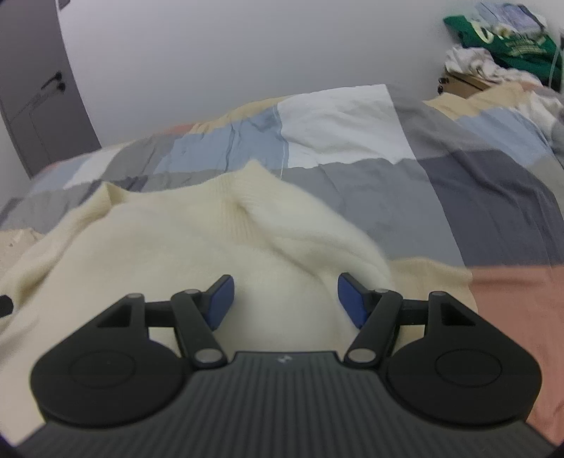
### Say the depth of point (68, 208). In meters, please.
0.404

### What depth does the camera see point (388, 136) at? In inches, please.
13.3

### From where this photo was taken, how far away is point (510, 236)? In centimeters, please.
19.7

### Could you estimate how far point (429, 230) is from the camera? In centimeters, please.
23.1

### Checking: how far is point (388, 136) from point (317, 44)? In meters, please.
0.764

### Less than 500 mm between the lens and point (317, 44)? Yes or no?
No

